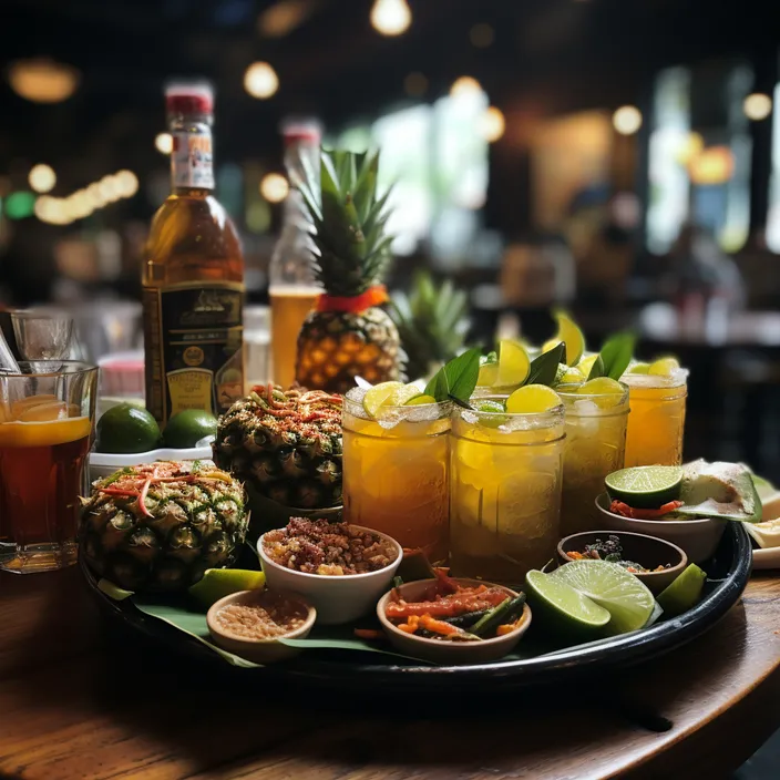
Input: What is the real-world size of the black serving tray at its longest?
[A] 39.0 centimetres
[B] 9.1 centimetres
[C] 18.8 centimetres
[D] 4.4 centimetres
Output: [A]
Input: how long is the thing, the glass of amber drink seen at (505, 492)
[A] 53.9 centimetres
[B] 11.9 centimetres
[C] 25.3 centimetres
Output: [B]
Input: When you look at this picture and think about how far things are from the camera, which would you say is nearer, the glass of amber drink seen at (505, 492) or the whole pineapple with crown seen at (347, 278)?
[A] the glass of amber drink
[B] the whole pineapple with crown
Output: [A]
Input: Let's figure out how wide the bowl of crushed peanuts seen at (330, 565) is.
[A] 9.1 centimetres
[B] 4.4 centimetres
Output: [A]
